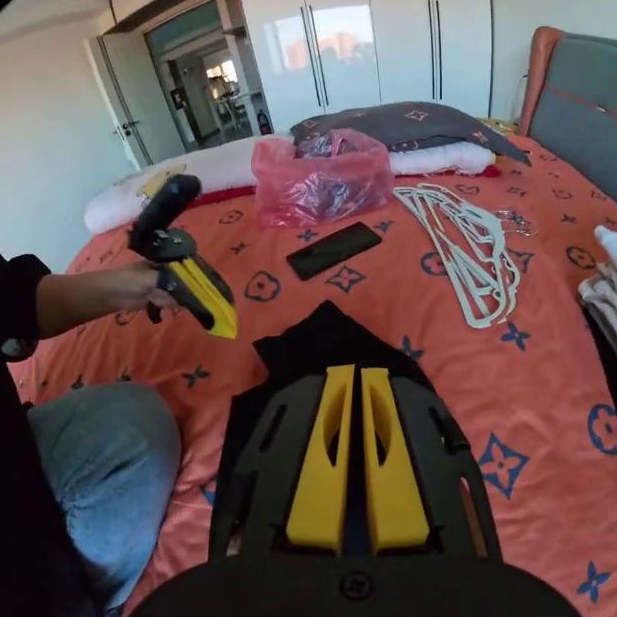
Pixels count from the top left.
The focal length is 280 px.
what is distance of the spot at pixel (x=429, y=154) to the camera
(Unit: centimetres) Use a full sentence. The distance between the lens and the spot at pixel (x=429, y=154) is 76.7 cm.
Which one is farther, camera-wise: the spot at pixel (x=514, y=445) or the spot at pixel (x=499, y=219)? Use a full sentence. Of the pair the spot at pixel (x=514, y=445) and the spot at pixel (x=499, y=219), the one farther out is the spot at pixel (x=499, y=219).
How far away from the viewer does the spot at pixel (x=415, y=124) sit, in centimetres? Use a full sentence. Looking through the camera, the spot at pixel (x=415, y=124) is about 74.8 cm away.
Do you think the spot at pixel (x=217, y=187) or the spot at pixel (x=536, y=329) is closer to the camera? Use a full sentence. From the camera's viewpoint, the closer of the spot at pixel (x=217, y=187) and the spot at pixel (x=536, y=329) is the spot at pixel (x=536, y=329).
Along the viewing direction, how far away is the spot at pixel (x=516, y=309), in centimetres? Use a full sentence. The camera is separated from the spot at pixel (x=516, y=309) by 38.0 cm.
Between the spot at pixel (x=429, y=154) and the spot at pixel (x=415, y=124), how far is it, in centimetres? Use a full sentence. The estimated distance from the spot at pixel (x=429, y=154) to the spot at pixel (x=415, y=124) is 10.6 cm.
